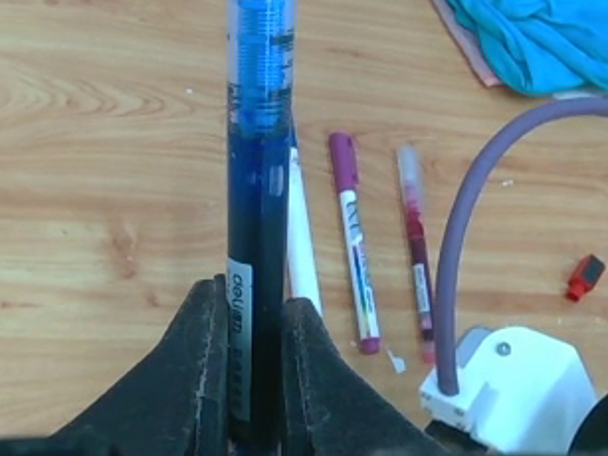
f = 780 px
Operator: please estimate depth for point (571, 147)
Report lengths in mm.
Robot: 566
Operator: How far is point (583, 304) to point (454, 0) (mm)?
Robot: 232
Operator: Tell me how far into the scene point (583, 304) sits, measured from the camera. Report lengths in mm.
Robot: 511
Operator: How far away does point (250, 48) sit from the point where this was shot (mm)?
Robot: 107
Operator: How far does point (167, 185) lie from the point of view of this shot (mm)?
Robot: 448
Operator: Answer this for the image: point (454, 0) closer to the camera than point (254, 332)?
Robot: No
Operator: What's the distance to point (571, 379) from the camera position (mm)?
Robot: 309
